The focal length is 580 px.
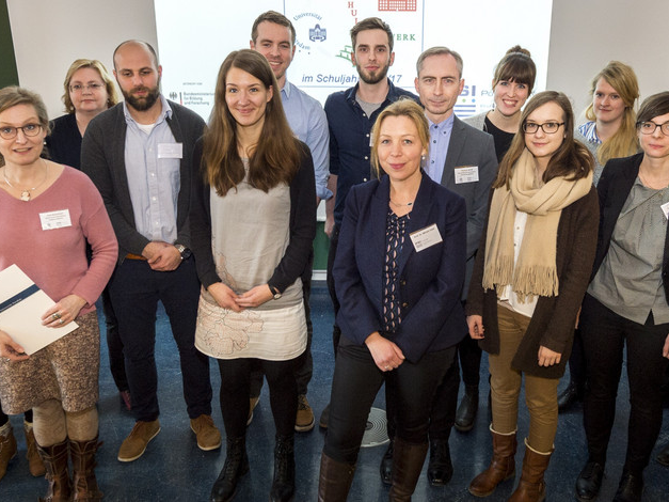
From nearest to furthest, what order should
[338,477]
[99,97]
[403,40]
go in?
[338,477] < [99,97] < [403,40]

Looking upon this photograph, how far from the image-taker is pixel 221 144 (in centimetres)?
206

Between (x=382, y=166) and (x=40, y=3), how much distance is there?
367 cm

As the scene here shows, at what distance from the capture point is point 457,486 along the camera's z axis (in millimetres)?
2402

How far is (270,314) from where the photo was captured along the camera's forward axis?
7.11 ft

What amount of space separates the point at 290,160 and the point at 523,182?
2.69ft

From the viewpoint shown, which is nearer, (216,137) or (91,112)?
(216,137)

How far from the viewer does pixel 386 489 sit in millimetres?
2400

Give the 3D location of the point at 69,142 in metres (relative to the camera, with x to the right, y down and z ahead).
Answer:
(-1.24, -0.51, 2.84)

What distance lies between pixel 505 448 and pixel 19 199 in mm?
2007

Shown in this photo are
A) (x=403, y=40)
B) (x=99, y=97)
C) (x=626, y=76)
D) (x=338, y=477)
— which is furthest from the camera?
(x=403, y=40)

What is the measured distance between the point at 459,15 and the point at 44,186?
9.97 ft

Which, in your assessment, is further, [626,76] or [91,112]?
[91,112]

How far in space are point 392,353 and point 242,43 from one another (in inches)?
121

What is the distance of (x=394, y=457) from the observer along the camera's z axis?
206 cm

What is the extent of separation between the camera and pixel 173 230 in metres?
2.43

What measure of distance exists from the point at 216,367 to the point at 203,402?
920 mm

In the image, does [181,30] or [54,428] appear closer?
[54,428]

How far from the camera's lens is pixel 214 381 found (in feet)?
11.1

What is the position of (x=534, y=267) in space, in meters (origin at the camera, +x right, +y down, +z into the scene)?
(0.69, 0.06, 1.93)

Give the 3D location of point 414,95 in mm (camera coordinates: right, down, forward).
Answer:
(419, -802, 2959)

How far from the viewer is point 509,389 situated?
2.15 meters

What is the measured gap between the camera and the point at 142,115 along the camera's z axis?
2400 mm
